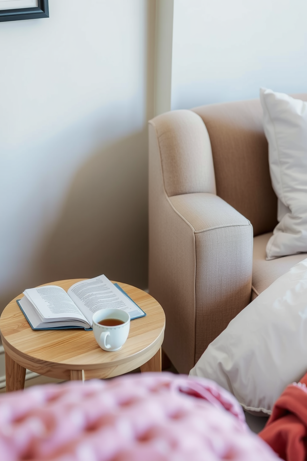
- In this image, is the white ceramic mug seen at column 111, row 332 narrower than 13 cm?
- yes
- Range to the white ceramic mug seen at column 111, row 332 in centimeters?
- 145 cm.
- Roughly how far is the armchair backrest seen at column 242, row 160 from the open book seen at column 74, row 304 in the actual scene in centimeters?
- About 68 cm apart.
